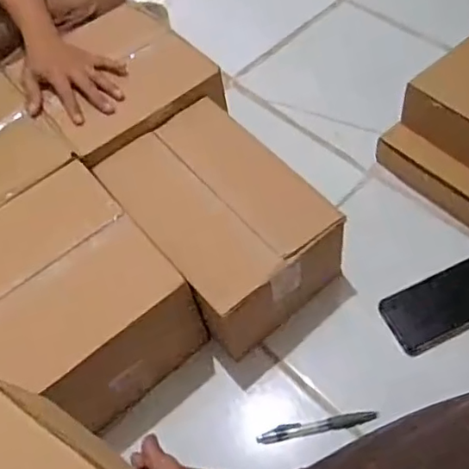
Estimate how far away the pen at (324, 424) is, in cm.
65.3
